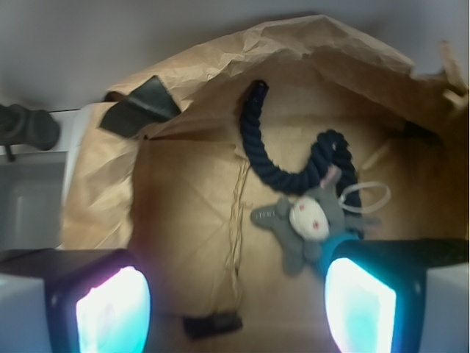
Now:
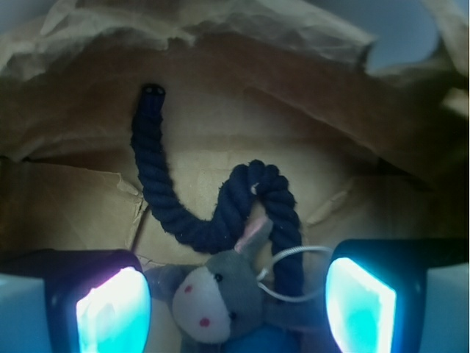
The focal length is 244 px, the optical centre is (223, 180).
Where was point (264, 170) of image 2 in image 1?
[336, 136]
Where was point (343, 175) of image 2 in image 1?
[380, 139]
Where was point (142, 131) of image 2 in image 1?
[251, 112]
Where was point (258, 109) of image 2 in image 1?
[325, 96]
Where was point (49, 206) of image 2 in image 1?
[169, 171]
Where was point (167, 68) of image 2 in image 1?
[274, 70]
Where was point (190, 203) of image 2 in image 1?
[277, 163]
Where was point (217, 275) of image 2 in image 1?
[316, 199]
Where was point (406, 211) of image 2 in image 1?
[423, 160]
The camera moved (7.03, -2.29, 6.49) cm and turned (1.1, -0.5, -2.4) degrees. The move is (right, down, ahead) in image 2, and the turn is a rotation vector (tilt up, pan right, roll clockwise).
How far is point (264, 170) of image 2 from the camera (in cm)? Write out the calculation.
In image 1: (336, 136)
Lens distortion: small
Corrected for the turn = (336, 136) rotated by (-1.1, 0.5, 2.4) degrees = (340, 145)
Disparity in x = 340 - 264 = 76 px
Pixels from centre = 340 - 223 = 117 px
Depth = (focal length · move right - pixels from centre · move ahead) / disparity = (244 · 7.03 - 117 · 6.49) / 76 = (1715.32 - 759.33) / 76 = 955.99 / 76 = 12.6 cm
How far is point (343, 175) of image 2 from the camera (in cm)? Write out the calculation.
In image 1: (380, 139)
Lens distortion: too large to triangulate
Depth ≈ 14.0 cm
